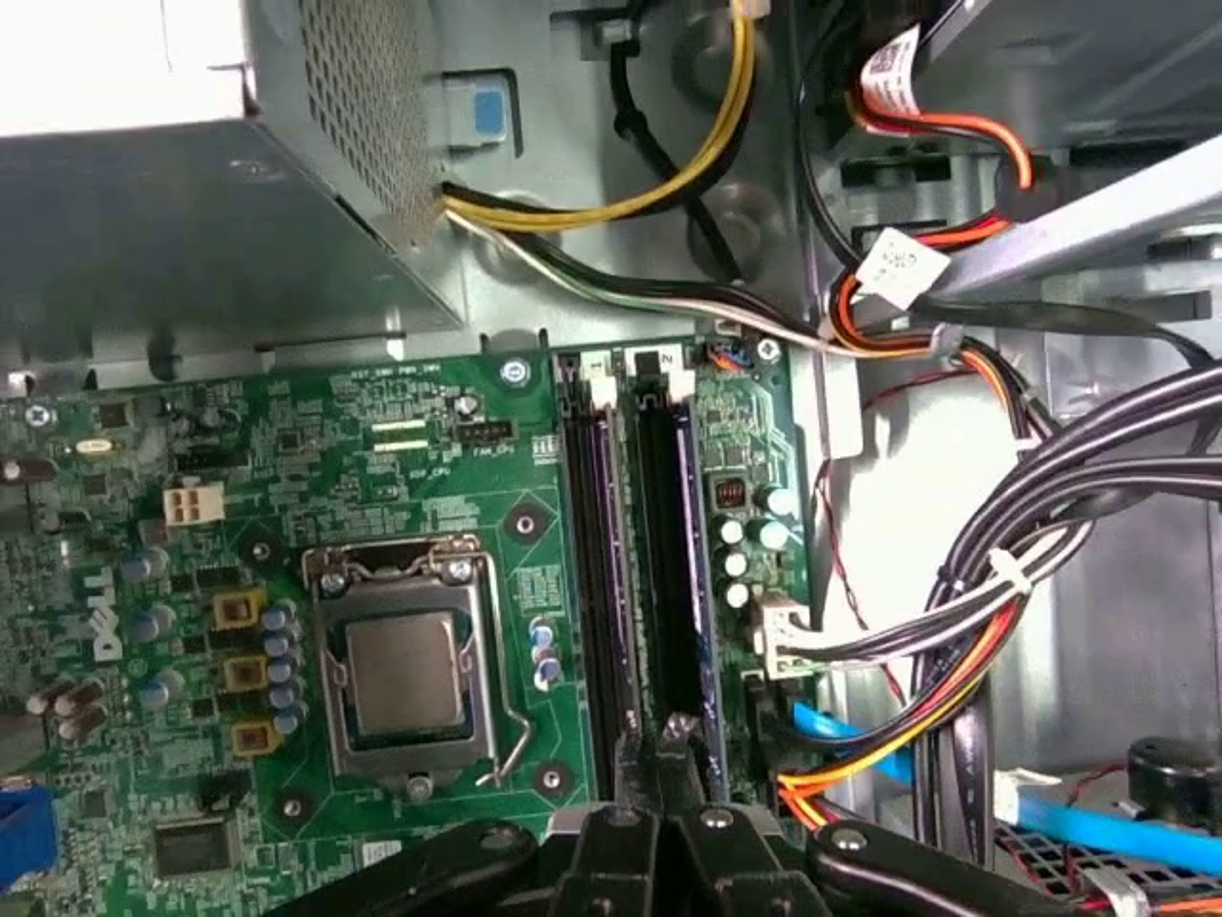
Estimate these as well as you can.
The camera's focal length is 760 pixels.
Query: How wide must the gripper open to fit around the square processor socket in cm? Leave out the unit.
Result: 3
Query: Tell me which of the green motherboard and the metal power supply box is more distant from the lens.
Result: green motherboard
